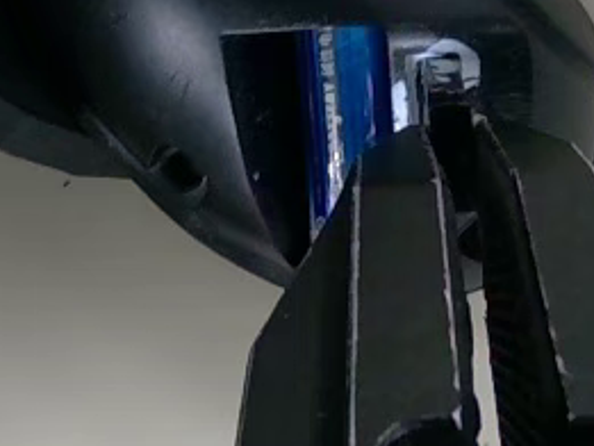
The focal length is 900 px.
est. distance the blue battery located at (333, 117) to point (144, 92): 0.9 in
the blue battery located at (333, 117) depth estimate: 4.4 in
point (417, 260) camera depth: 2.8 in
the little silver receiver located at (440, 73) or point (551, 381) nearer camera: point (551, 381)
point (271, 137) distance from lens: 4.4 in
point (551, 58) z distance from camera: 4.0 in
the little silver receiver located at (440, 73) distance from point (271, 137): 0.9 in
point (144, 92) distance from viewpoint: 4.4 in
